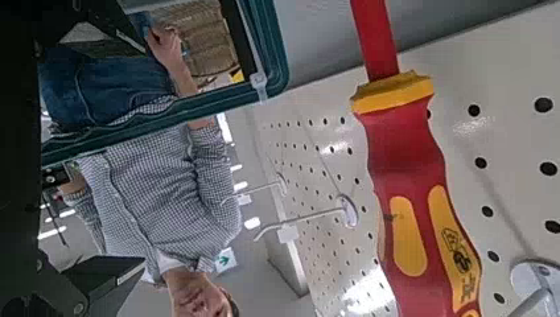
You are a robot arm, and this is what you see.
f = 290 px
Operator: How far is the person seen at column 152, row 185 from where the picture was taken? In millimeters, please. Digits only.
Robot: 794
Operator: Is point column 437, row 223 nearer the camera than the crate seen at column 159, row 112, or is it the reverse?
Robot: point column 437, row 223
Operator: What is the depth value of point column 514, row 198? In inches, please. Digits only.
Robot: 6
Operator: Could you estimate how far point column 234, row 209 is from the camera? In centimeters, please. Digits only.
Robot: 91
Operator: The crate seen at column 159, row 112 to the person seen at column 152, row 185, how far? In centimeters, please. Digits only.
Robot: 72
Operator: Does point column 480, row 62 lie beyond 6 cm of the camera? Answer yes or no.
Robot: Yes
